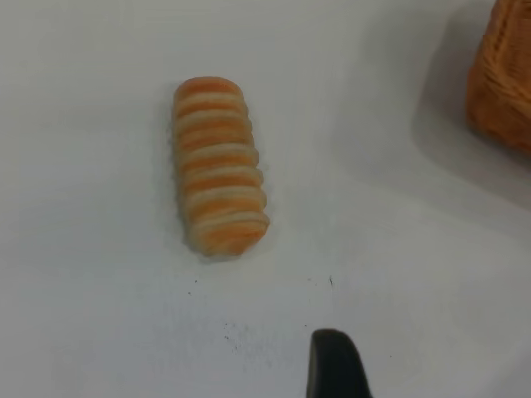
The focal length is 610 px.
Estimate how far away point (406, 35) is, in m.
0.576
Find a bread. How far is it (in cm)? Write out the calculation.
Location: (223, 199)
Edge pixels: (177, 173), (258, 159)
Size in the image = √((258 - 177)² + (173 - 159)²) = 82 px
Real size ≈ 6.3 cm
Distance from the camera = focal length × real size / size in the image = 610 × 6.3 / 82 = 46.9 cm
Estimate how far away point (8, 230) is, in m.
0.449
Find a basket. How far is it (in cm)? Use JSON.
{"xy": [498, 89], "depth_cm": 47.8}
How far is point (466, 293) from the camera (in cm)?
47.7
